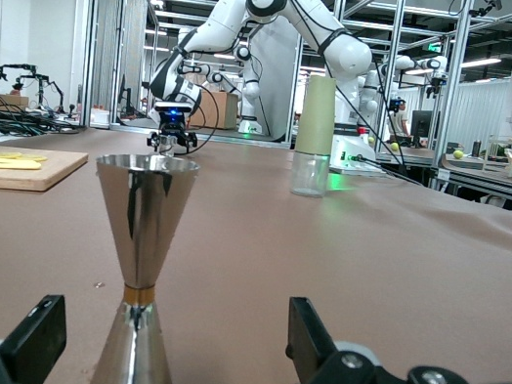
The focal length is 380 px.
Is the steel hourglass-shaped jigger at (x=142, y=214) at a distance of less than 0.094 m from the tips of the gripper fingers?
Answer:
yes
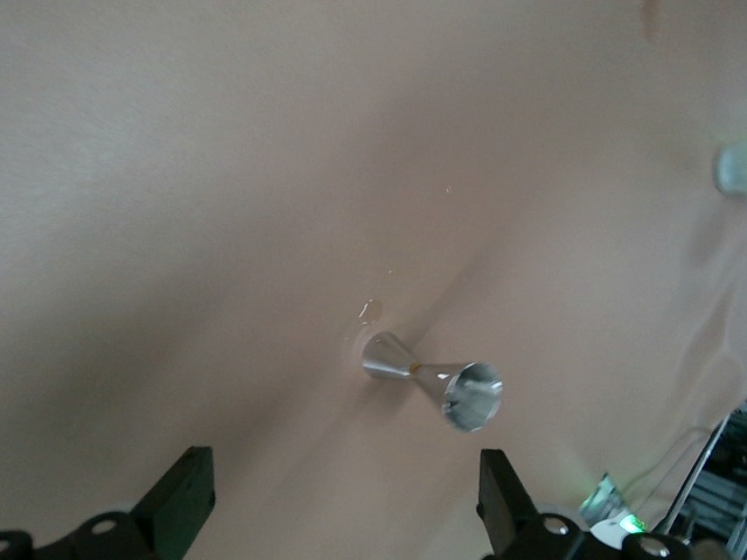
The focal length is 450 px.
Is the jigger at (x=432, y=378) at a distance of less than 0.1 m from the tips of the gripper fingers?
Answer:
no
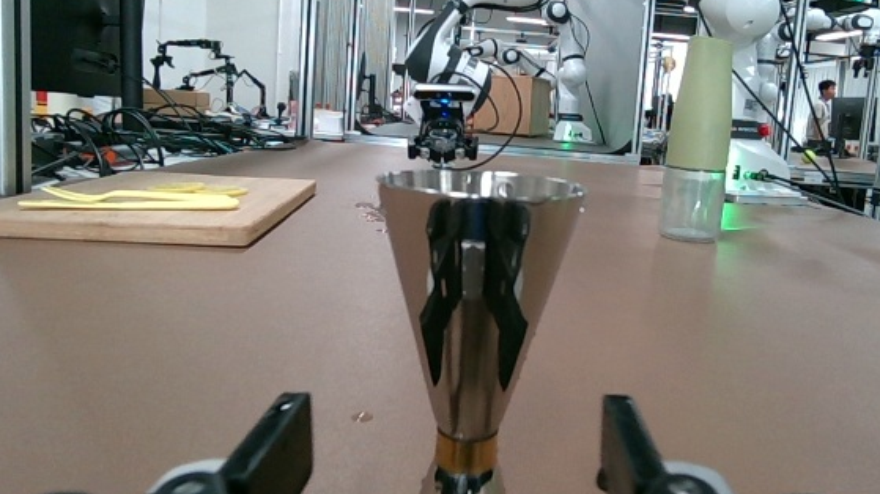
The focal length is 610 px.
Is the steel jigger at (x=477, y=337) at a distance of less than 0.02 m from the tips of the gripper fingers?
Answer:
no
